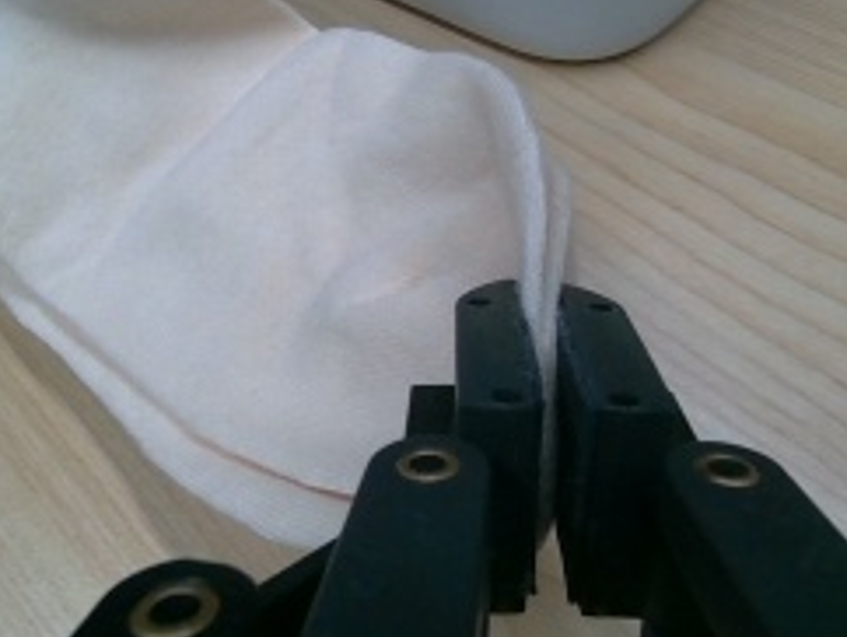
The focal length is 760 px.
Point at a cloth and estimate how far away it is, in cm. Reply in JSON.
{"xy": [229, 183], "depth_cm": 14.4}
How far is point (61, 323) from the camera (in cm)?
13.8
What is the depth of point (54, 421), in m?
0.145
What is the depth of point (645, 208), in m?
0.160
